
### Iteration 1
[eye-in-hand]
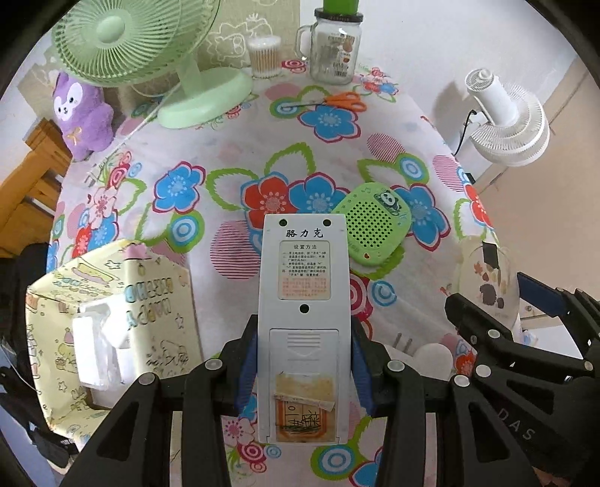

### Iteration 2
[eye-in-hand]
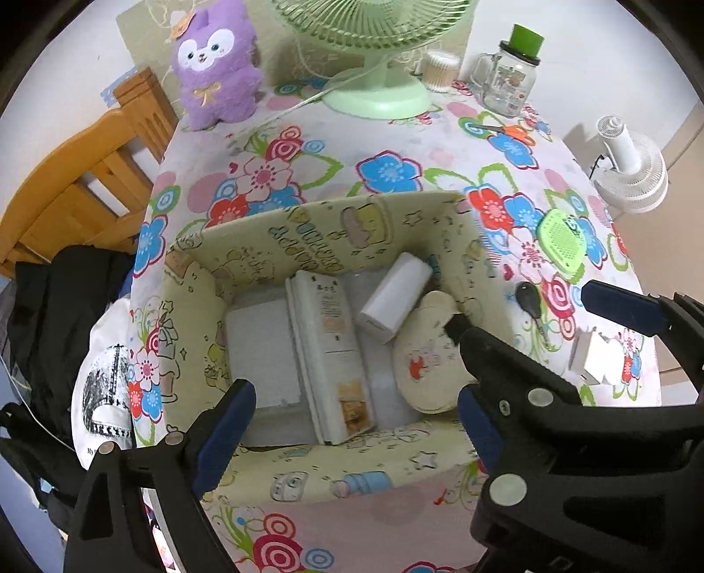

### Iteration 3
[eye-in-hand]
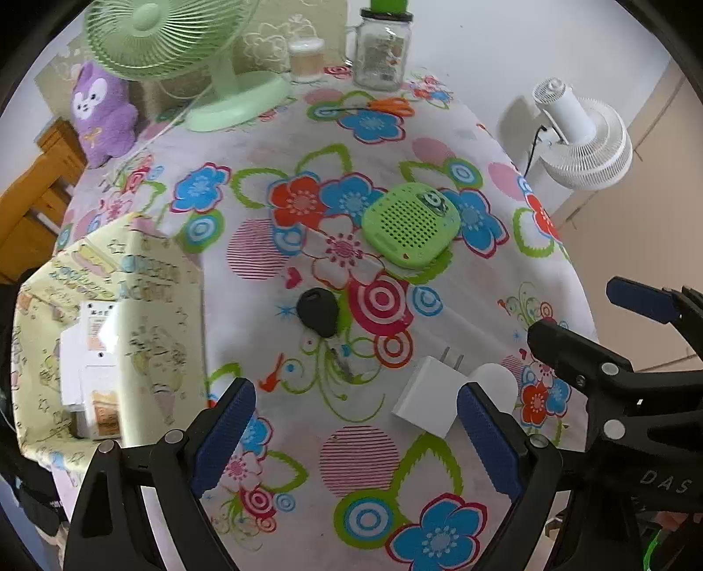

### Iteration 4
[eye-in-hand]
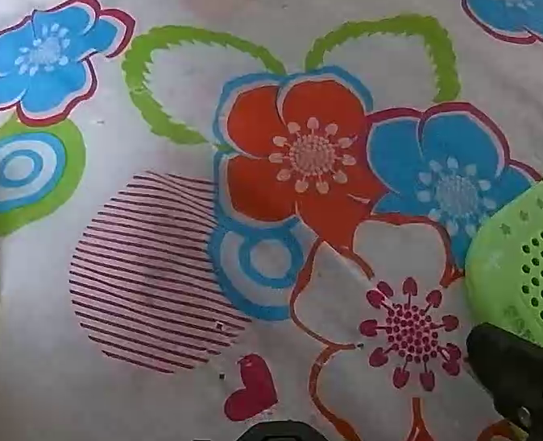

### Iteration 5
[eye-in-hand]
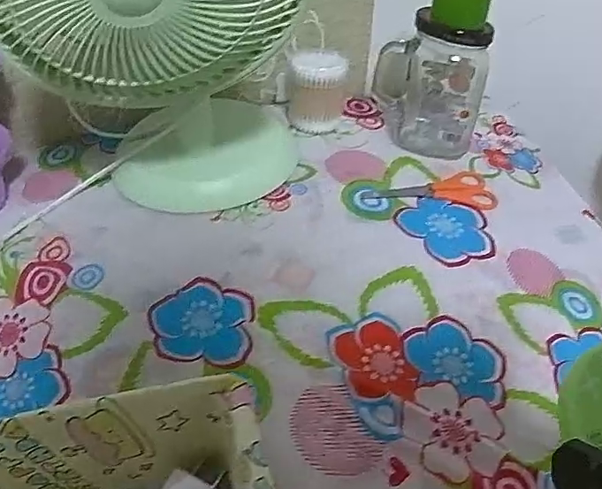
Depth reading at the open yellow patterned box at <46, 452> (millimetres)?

218

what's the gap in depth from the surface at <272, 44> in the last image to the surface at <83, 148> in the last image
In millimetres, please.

176

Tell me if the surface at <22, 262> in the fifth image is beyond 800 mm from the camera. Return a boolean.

False

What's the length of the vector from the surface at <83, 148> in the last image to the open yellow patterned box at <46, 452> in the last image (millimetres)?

389

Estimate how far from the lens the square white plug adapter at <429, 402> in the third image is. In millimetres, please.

165

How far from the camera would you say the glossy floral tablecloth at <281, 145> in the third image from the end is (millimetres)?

265

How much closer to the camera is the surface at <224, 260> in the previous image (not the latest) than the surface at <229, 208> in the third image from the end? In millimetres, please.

90

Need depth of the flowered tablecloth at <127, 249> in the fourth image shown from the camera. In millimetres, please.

146

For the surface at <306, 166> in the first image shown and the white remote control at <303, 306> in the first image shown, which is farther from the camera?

surface at <306, 166> in the first image shown

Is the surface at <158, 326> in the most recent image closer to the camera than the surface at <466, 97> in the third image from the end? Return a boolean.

True

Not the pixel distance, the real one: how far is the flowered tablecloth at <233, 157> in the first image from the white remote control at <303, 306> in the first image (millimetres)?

230

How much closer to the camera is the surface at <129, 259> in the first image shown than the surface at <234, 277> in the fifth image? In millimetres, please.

282

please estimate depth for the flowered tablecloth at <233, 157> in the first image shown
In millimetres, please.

256

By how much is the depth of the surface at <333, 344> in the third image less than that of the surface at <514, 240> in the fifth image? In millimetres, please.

256

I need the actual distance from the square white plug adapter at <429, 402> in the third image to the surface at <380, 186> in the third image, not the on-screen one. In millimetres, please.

200

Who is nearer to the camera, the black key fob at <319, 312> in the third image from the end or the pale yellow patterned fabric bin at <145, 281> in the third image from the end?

pale yellow patterned fabric bin

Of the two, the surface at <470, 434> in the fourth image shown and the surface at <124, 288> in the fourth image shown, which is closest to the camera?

surface at <470, 434> in the fourth image shown

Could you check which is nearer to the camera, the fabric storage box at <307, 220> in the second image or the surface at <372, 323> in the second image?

fabric storage box at <307, 220> in the second image

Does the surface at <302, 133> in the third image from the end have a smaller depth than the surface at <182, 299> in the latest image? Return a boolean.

True

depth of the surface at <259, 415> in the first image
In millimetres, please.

89

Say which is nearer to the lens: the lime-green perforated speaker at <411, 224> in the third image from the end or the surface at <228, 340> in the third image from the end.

surface at <228, 340> in the third image from the end

